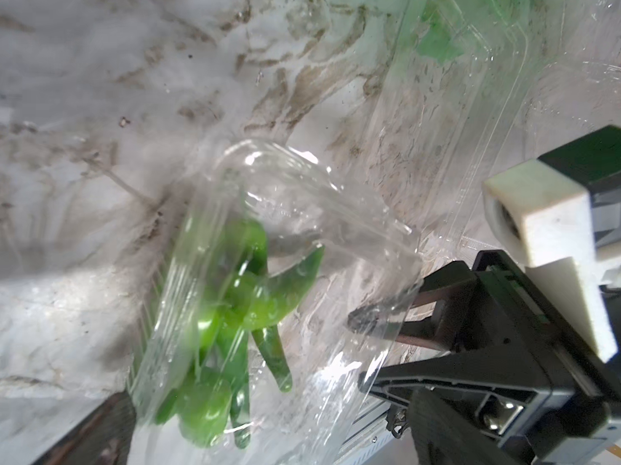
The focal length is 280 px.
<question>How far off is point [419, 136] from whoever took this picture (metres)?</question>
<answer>about 0.237m</answer>
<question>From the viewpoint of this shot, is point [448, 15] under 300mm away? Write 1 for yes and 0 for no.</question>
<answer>1</answer>
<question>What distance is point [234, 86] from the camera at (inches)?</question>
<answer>about 5.0in</answer>
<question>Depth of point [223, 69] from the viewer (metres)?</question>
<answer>about 0.122m</answer>
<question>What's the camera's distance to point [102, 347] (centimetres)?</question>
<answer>about 12.2cm</answer>
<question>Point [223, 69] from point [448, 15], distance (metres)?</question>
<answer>about 0.171m</answer>
